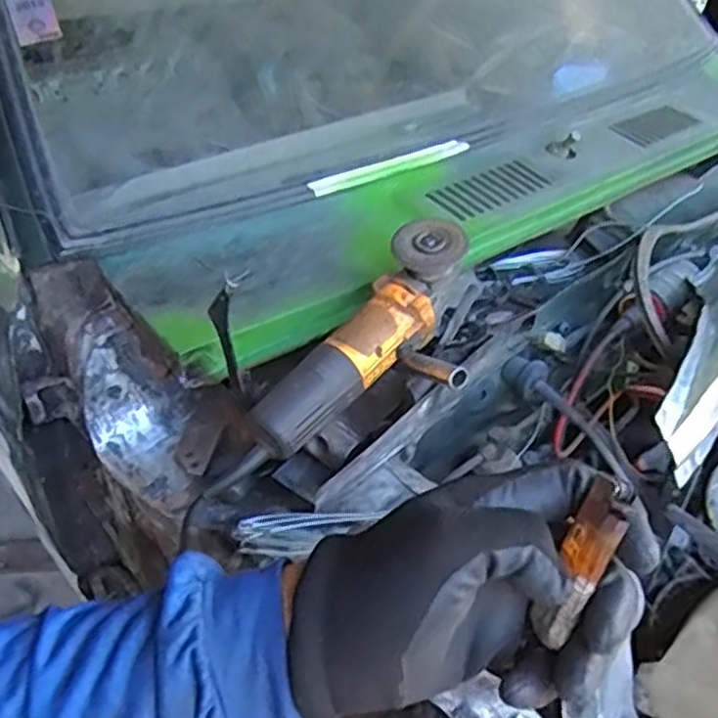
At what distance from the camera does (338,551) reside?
12.44 inches

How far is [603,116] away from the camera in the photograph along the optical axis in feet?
3.554

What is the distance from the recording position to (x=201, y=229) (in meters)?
0.813

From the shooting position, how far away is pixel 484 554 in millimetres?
290

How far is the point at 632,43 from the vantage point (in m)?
1.265

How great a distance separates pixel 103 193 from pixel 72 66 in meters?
0.146

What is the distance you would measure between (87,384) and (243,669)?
532mm

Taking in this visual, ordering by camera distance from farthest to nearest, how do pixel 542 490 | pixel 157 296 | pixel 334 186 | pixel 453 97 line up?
pixel 453 97 → pixel 334 186 → pixel 157 296 → pixel 542 490

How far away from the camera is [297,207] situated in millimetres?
853

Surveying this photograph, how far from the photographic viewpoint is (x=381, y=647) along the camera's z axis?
0.295 meters

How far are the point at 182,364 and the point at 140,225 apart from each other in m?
0.188

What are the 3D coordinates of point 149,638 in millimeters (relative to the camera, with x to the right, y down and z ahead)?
(-88, 117, 314)

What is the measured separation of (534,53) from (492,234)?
50.9 cm

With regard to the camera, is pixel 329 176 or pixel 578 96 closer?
pixel 329 176

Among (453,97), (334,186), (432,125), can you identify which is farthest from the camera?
(453,97)

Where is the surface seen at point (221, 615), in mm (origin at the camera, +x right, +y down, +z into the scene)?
(-57, 106, 311)

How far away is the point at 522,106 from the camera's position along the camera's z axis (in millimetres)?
1050

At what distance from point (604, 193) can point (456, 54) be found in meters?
0.516

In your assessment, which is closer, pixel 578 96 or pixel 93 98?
pixel 93 98

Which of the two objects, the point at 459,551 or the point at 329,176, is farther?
the point at 329,176

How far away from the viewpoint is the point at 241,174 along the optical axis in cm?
91.0

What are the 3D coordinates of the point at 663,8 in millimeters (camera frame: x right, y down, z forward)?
(558, -642, 1372)

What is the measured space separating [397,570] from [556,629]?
0.084 meters
